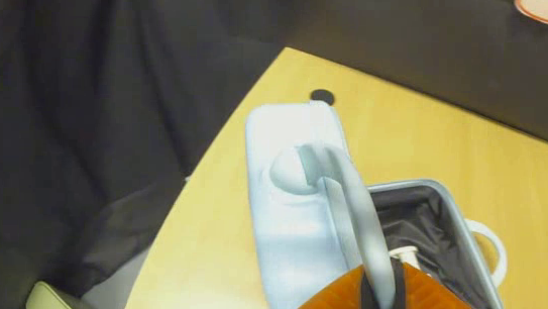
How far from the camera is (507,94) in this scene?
0.575m

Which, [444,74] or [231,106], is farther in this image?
[231,106]

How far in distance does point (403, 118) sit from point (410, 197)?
264 millimetres

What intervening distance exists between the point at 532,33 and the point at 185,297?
78.9 centimetres

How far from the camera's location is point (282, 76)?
0.709 meters

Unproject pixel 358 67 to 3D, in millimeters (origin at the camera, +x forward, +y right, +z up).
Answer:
(711, 191, 233)

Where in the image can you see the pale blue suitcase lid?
(290, 212)

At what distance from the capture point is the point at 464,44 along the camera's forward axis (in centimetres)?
53.8

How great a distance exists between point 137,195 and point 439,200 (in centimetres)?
95.5

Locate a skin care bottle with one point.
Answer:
(406, 258)

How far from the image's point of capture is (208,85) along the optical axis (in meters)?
0.945

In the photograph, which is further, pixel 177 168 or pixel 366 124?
pixel 177 168

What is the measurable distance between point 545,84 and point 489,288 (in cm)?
52.4

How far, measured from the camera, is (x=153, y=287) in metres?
0.406

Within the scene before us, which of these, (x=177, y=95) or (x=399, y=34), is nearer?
(x=399, y=34)

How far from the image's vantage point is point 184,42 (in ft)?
2.656

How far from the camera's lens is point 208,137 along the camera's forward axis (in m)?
1.146

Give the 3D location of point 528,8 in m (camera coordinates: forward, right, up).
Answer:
(0.392, 0.436, 0.310)

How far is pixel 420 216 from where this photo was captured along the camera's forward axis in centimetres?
46.9
